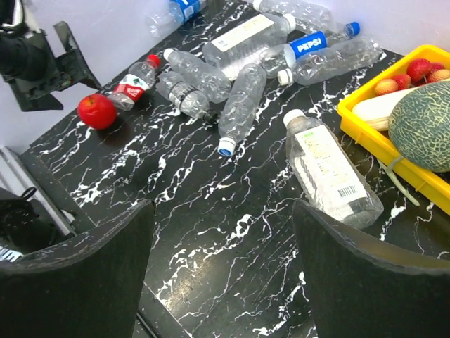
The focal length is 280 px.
Numbering them 1 and 2 from the right in this photo, which gets number 1, the labelled bottle at pixel (335, 186) or the white cap at pixel (227, 144)?
The labelled bottle
Suppose the picture is reflected across a vertical line. Would the white cap at pixel (227, 144) then sit to the left or right of the labelled bottle at pixel (335, 186)?
Right
